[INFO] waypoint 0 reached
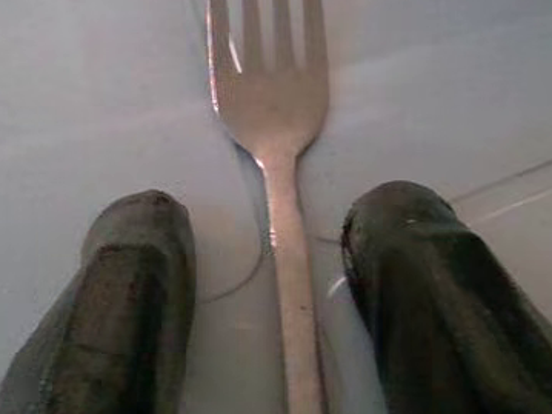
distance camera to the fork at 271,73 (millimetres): 127
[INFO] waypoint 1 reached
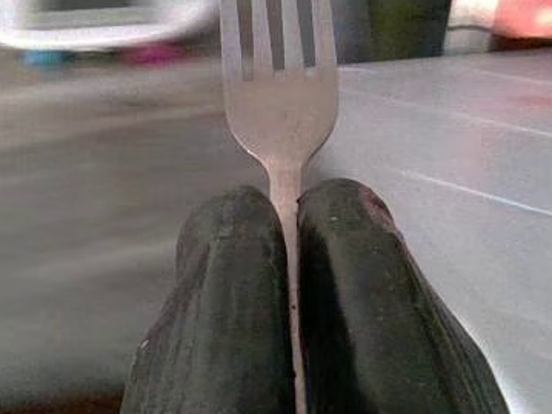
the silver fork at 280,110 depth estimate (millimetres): 116
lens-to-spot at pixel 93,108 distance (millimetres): 465
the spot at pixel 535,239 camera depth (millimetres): 286
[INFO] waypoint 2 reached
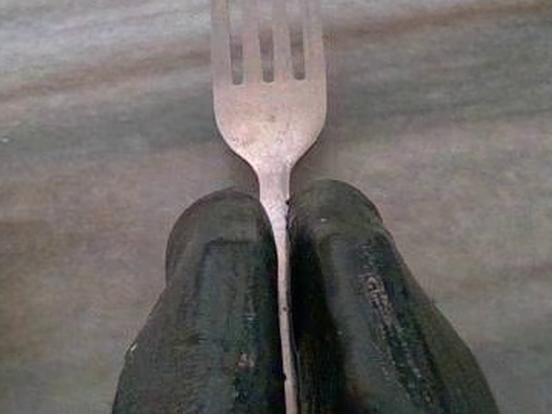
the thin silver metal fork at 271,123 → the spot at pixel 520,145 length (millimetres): 47
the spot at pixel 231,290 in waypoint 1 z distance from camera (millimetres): 68
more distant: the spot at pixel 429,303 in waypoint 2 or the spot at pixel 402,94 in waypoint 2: spot at pixel 402,94 in waypoint 2
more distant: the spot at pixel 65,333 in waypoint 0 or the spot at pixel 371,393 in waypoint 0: spot at pixel 371,393 in waypoint 0
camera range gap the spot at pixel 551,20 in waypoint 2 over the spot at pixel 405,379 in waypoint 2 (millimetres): 78
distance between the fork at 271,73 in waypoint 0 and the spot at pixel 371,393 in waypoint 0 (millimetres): 66
